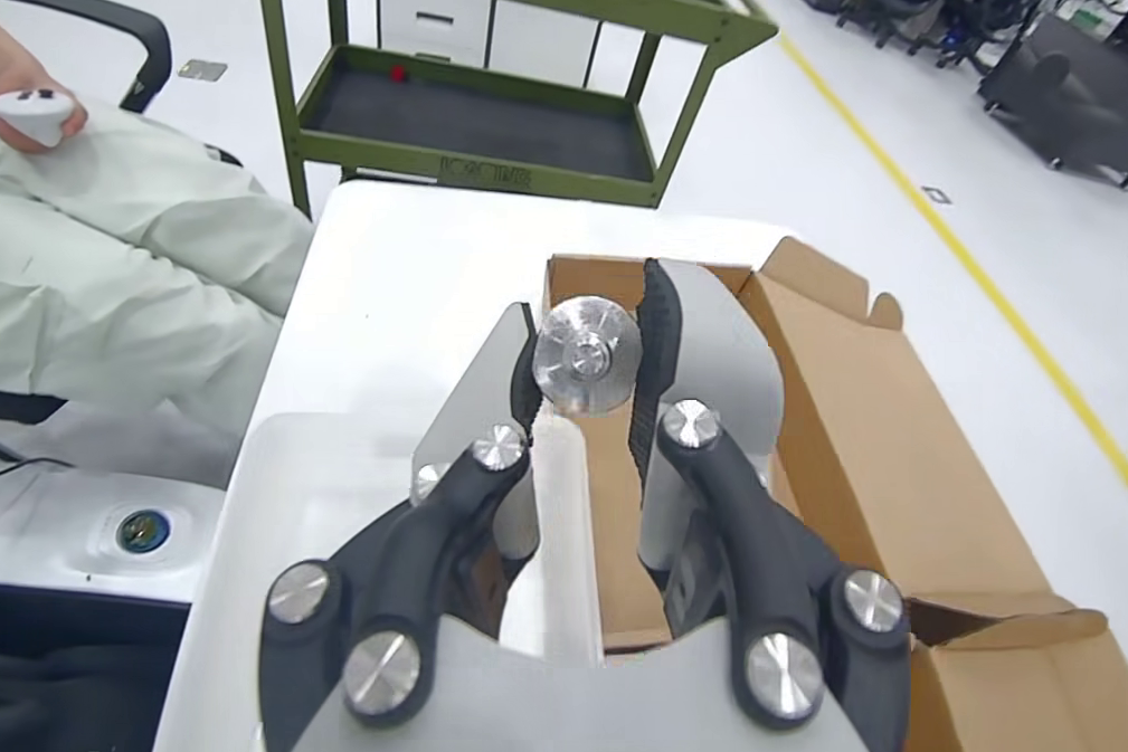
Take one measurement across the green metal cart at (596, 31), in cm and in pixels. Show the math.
True span ≈ 74.0 cm
Edge pixels: (266, 37), (776, 29)
Apparent span = √((776 - 266)² + (37 - 29)²) = 510 px
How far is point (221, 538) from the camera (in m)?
0.271
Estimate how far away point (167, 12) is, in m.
1.765
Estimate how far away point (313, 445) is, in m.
0.341
